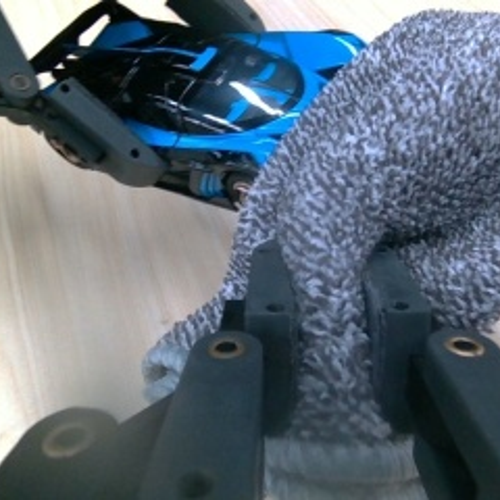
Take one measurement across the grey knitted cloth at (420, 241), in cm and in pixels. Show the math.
Physical span ≈ 5.8 cm
Edges: (296, 126), (499, 315)
Span in pixels = sqrt((499 - 296)^2 + (315 - 126)^2) = 277 px
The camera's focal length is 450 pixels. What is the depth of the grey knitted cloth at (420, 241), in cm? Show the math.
Distance = focal length * physical span / span in pixels = 450 * 5.8 / 277 = 9.4 cm
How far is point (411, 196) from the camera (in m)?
0.090
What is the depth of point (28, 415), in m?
0.195
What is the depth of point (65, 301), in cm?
22.4
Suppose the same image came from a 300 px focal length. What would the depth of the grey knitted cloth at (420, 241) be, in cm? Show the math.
Distance = focal length * physical span / span in pixels = 300 * 5.8 / 277 = 6.3 cm
